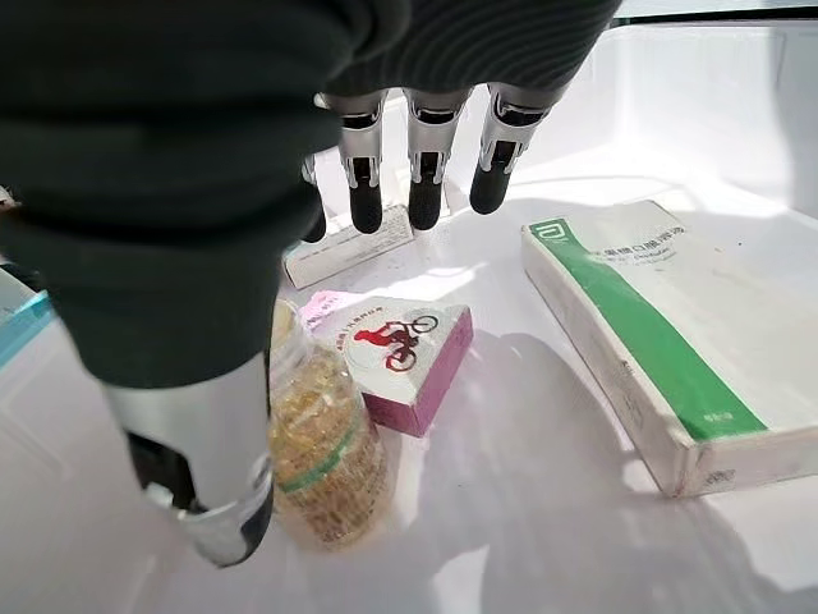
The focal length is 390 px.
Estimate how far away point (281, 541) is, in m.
0.167
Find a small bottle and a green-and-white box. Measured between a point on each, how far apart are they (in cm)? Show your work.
Small bottle: pixel (318, 453), depth ≈ 13.9 cm
Green-and-white box: pixel (652, 339), depth ≈ 16.1 cm
Difference in the image plane ≈ 13.7 cm
Depth difference = 16.1 - 13.9 = 2.2 cm
Distance = sqrt(difference in the image plane^2 + depth difference^2) = sqrt(13.7^2 + 2.2^2) = 13.9 cm
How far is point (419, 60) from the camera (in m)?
0.075
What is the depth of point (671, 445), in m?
0.132
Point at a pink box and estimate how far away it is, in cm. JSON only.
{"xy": [395, 353], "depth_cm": 19.9}
